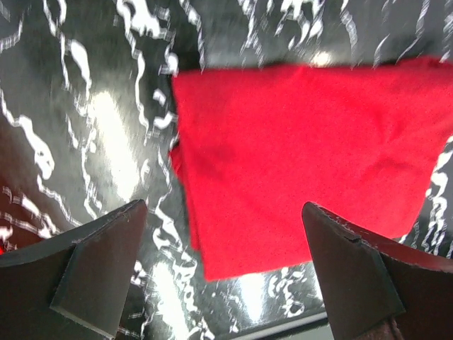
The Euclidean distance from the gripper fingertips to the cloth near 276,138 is 12 cm.
